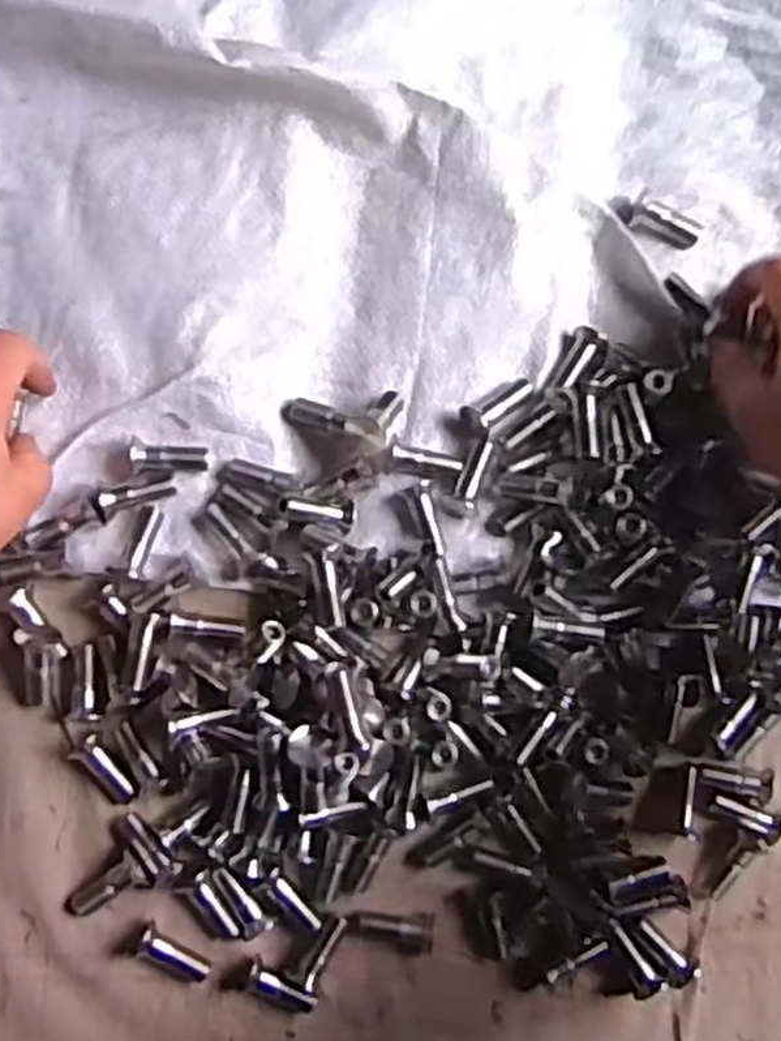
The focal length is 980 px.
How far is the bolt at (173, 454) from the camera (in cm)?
44.8
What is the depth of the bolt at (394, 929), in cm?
44.7
